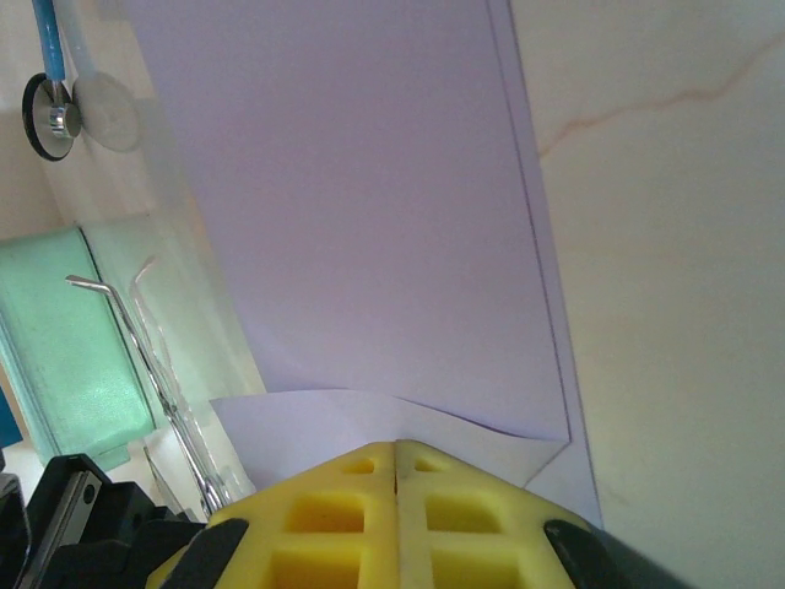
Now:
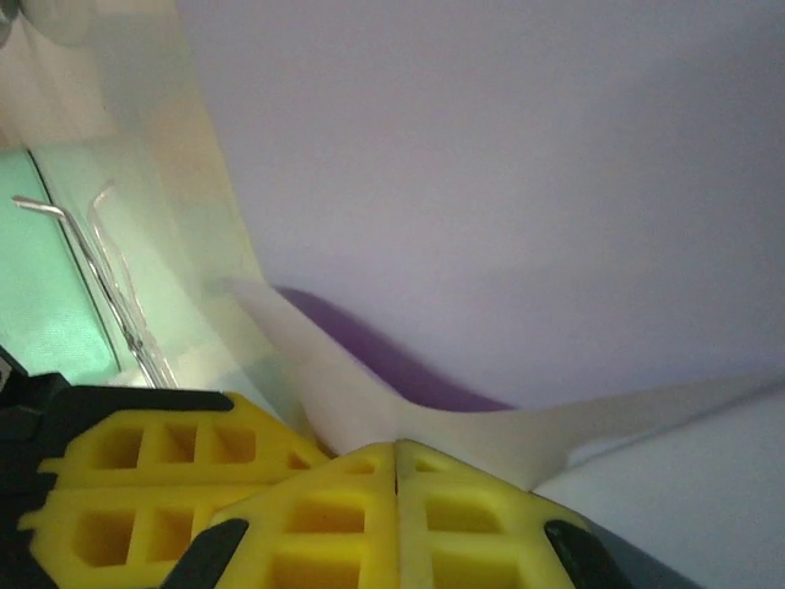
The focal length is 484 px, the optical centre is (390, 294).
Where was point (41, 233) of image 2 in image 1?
[90, 307]
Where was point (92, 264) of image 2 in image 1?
[133, 336]
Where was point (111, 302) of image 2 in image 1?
[149, 371]
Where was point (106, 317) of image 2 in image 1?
[144, 381]
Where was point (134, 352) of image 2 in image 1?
[169, 417]
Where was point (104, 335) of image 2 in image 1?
[142, 395]
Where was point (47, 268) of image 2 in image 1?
[92, 334]
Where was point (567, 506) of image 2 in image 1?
on the gripper
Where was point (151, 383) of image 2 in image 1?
[183, 446]
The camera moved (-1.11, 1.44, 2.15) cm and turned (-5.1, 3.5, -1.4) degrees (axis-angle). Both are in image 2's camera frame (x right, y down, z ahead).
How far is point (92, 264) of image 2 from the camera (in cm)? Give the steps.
In image 1: (133, 336)
Lens distortion: small
Without the rotation = (133, 336) rotated by (5.1, -3.5, 1.4) degrees = (94, 287)
Shift in y = 287 - 264 = 23 px
Pixels from centre = 287 - 294 = -7 px
Depth = (focal length * move down - pixels from centre * move ahead) / shift = (484 * 1.44 - (-7) * 2.15) / 23 = (696.96 - (-15.05)) / 23 = 712.01 / 23 = 31.0 cm
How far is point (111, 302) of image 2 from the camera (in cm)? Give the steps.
In image 1: (149, 371)
Lens distortion: small
Without the rotation = (149, 371) rotated by (5.1, -3.5, 1.4) degrees = (112, 323)
Shift in y = 323 - 302 = 21 px
Pixels from centre = 323 - 294 = 29 px
Depth = (focal length * move down - pixels from centre * move ahead) / shift = (484 * 1.44 - 29 * 2.15) / 21 = (696.96 - 62.35) / 21 = 634.61 / 21 = 30.2 cm
